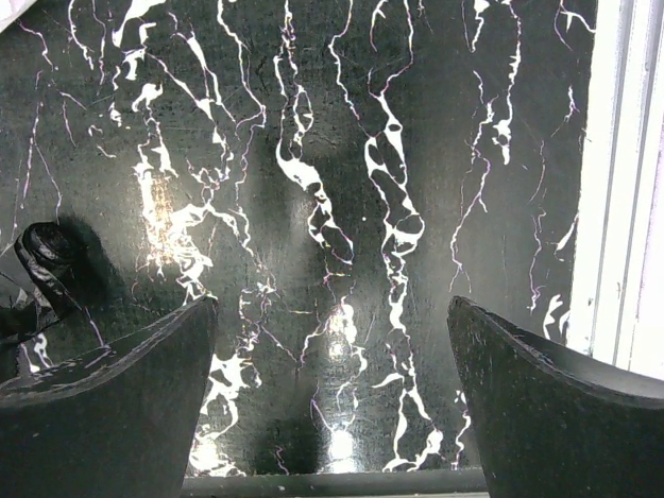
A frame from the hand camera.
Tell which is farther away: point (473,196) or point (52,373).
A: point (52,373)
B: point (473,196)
B

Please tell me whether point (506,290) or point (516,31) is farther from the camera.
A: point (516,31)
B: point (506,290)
B

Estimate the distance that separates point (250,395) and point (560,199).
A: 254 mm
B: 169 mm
A

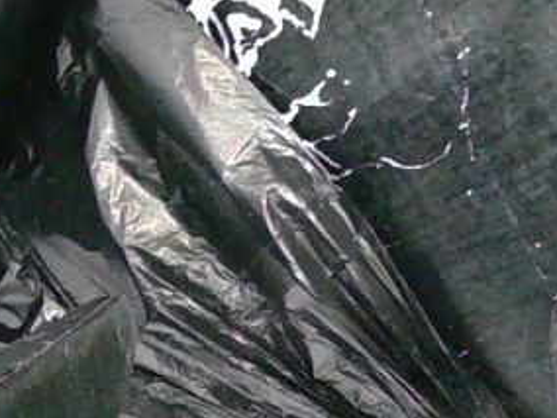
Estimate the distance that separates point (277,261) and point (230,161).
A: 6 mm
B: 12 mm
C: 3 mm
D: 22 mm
D

